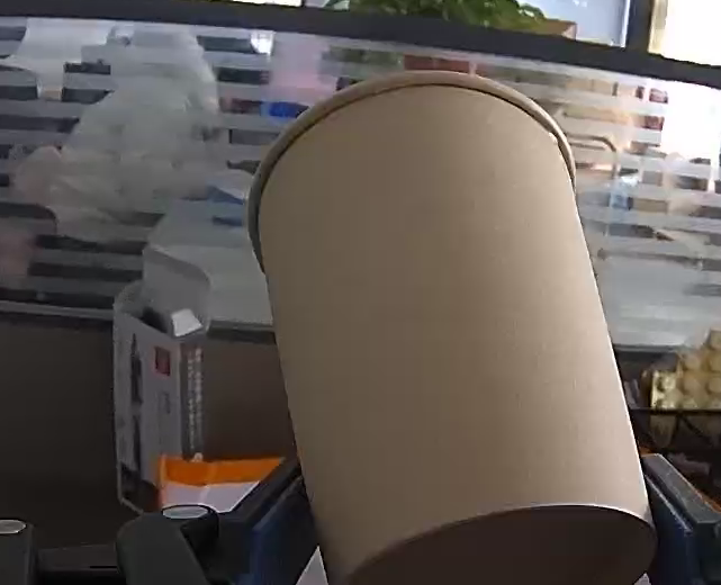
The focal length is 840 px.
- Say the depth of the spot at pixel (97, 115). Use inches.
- 20.7 in
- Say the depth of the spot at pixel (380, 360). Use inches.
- 4.6 in
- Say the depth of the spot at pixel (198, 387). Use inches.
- 20.1 in
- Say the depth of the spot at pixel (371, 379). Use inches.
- 4.6 in
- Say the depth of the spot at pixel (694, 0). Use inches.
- 202.2 in
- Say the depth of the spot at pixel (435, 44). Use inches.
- 20.9 in
